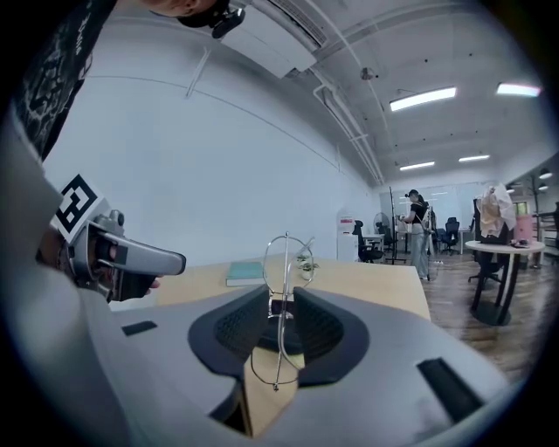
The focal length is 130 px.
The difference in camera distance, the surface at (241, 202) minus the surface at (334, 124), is -5.1 ft.
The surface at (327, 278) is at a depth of 1.8 ft.
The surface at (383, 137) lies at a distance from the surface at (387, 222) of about 9.3 ft.
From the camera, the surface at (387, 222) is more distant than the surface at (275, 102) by 7.7 ft.
